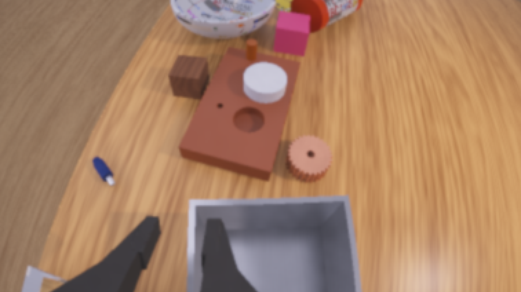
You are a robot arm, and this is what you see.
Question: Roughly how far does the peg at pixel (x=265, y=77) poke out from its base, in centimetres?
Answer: 1.4

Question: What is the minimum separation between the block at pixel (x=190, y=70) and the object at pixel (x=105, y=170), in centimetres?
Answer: 10.2

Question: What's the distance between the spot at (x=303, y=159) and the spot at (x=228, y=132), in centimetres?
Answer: 7.1

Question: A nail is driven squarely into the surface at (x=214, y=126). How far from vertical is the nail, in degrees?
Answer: 0

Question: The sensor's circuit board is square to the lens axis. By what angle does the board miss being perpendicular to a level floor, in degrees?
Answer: 59

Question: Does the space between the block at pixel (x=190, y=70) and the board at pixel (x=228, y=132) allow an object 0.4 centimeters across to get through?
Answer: Yep.

